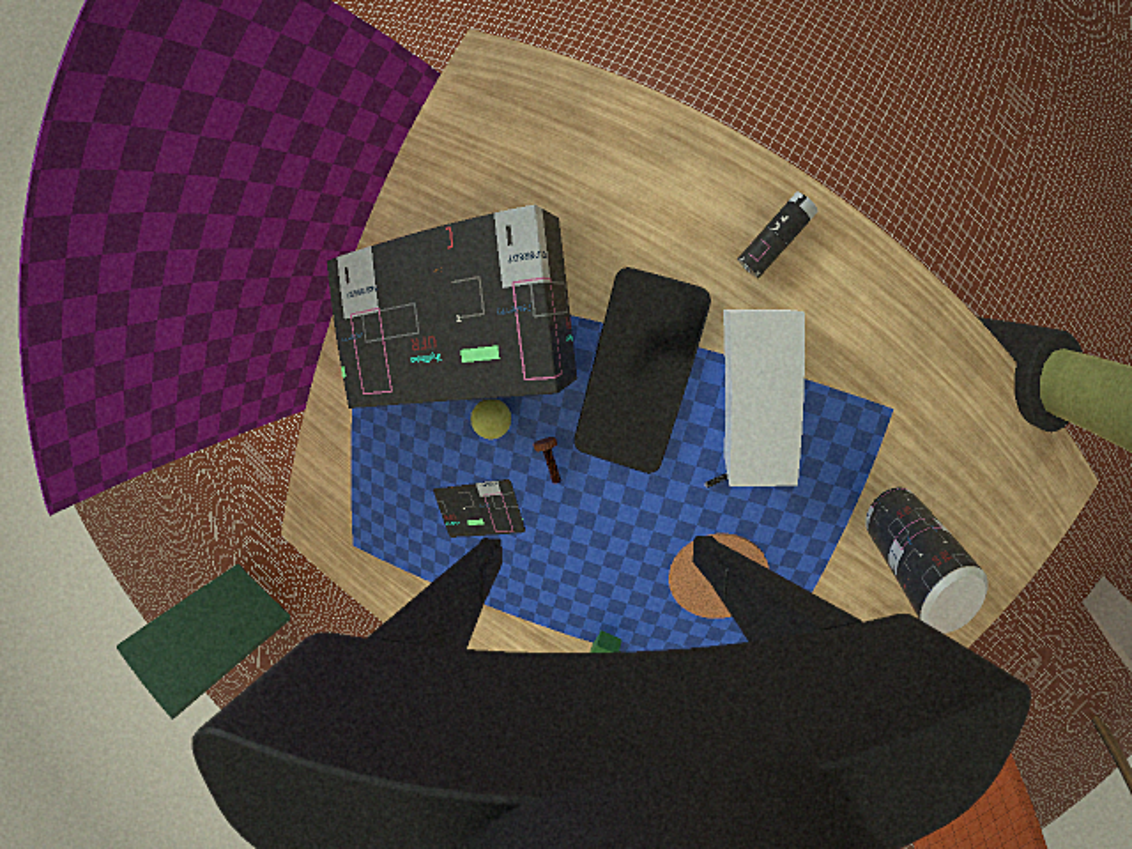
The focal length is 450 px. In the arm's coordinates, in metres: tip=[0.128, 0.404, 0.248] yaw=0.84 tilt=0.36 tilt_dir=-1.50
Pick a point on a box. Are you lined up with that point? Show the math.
Box: at (455, 312)
Where the gripper would land: (649, 417)
Gap right in the image ≈ -0.134 m
Gap up in the image ≈ 0.082 m
Image right, in the arm's axes = (cos(yaw), sin(yaw)) = (cos(0.84), sin(0.84)) = (0.667, 0.745)
Image up, in the arm's axes = (-sin(yaw), cos(yaw)) = (-0.745, 0.667)
Move = gap right * image right + gap up * image up = -0.134 * (0.667, 0.745) + 0.082 * (-0.745, 0.667) = (-0.150, -0.045) m
Target = tip + move = (0.128, 0.404) + (-0.150, -0.045) = (-0.022, 0.359) m
Length of the move = sqrt((-0.150)^2 + (-0.045)^2) = 0.157 m
Lined up (within 0.02 m)? 0.157 >= 0.02, so no
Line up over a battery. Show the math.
Battery: at (777, 234)
Where the gripper would land: (649, 417)
Gap right in the image ≈ 0.089 m
Gap up in the image ≈ 0.140 m
Image right, in the arm's axes = (cos(yaw), sin(yaw)) = (cos(0.84), sin(0.84)) = (0.667, 0.745)
Image up, in the arm's axes = (-sin(yaw), cos(yaw)) = (-0.745, 0.667)
Move = gap right * image right + gap up * image up = 0.089 * (0.667, 0.745) + 0.140 * (-0.745, 0.667) = (-0.045, 0.160) m
Target = tip + move = (0.128, 0.404) + (-0.045, 0.160) = (0.083, 0.564) m
Length of the move = sqrt((-0.045)^2 + 0.160^2) = 0.166 m
Lined up already (within 0.02 m)? 0.166 >= 0.02, so no
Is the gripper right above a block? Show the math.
Block: at (763, 395)
Where the gripper would land: (649, 417)
Gap right in the image ≈ 0.077 m
Gap up in the image ≈ 0.033 m
Image right, in the arm's axes = (cos(yaw), sin(yaw)) = (cos(0.84), sin(0.84)) = (0.667, 0.745)
Image up, in the arm's axes = (-sin(yaw), cos(yaw)) = (-0.745, 0.667)
Move = gap right * image right + gap up * image up = 0.077 * (0.667, 0.745) + 0.033 * (-0.745, 0.667) = (0.027, 0.079) m
Target = tip + move = (0.128, 0.404) + (0.027, 0.079) = (0.155, 0.483) m
Length of the move = sqrt(0.027^2 + 0.079^2) = 0.083 m
Lined up (within 0.02 m)? 0.083 >= 0.02, so no
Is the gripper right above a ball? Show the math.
Ball: at (490, 418)
Where the gripper would land: (649, 417)
Gap right in the image ≈ -0.121 m
Gap up in the image ≈ -0.003 m
Image right, in the arm's axes = (cos(yaw), sin(yaw)) = (cos(0.84), sin(0.84)) = (0.667, 0.745)
Image up, in the arm's axes = (-sin(yaw), cos(yaw)) = (-0.745, 0.667)
Move = gap right * image right + gap up * image up = -0.121 * (0.667, 0.745) + (-0.003) * (-0.745, 0.667) = (-0.078, -0.092) m
Target = tip + move = (0.128, 0.404) + (-0.078, -0.092) = (0.050, 0.312) m
Length of the move = sqrt((-0.078)^2 + (-0.092)^2) = 0.121 m
Lined up (within 0.02 m)? 0.121 >= 0.02, so no
